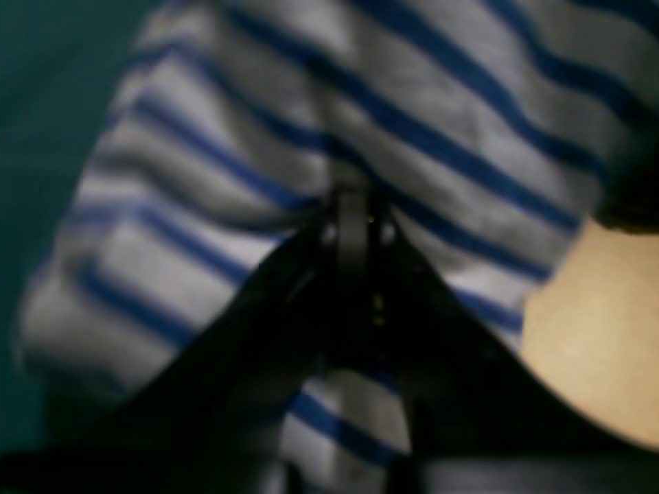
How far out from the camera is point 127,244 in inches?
4.84

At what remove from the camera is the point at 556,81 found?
0.128m

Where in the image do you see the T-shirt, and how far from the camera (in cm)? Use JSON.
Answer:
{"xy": [388, 102], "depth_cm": 12.3}

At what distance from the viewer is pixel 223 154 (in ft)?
0.398

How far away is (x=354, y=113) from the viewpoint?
12.3cm

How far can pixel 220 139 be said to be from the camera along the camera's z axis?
0.396 feet

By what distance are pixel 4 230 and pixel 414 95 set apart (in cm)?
13.9

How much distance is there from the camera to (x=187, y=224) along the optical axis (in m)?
0.125

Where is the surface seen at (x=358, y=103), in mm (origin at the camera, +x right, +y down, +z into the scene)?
(10, -47, 123)

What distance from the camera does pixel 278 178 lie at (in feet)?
0.409

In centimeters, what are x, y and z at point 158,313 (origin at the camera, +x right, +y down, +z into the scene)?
(-5.6, 2.2, 12.5)

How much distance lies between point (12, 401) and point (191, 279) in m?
0.071

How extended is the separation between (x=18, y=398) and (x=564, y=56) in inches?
8.63

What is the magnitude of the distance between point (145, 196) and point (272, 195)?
1.57 inches

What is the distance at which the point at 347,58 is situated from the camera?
122 millimetres
